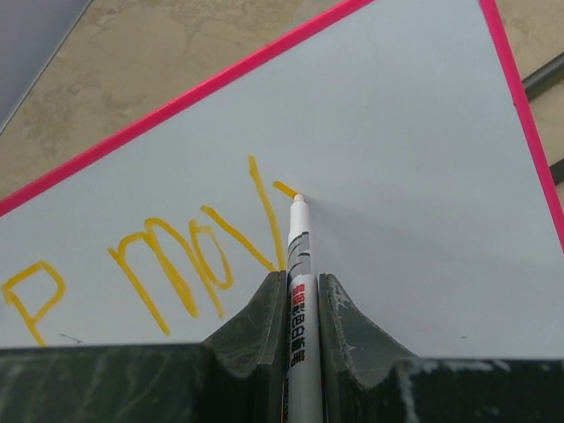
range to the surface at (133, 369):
3 cm
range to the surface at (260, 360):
7 cm
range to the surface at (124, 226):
19 cm
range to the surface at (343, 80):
17 cm
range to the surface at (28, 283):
20 cm
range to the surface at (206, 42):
55 cm
